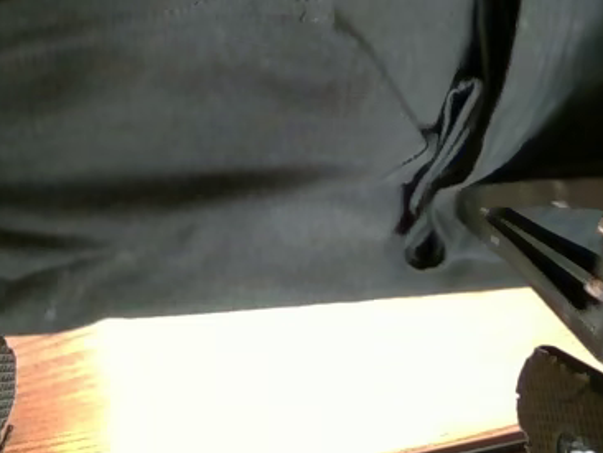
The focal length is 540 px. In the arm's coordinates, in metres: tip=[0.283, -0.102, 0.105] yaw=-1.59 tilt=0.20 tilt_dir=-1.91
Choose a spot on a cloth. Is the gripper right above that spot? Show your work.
Cloth: pixel (121, 91)
Spot straight below the gripper: (211, 130)
Gap right in the picture ~ -0.027 m
Gap up in the picture ~ 0.016 m
Picture right, in the arm's axes = (cos(yaw), sin(yaw)) = (cos(-1.59), sin(-1.59)) = (-0.019, -1.000)
Picture up, in the arm's axes = (-sin(yaw), cos(yaw)) = (1.000, -0.019)
Move = gap right * picture right + gap up * picture up = -0.027 * (-0.019, -1.000) + 0.016 * (1.000, -0.019) = (0.017, 0.027) m
Target = tip + move = (0.283, -0.102) + (0.017, 0.027) = (0.300, -0.075) m
Distance to move = sqrt(0.017**2 + 0.027**2) = 0.032 m
Lined up (within 0.02 m)? 0.032 >= 0.02, so no
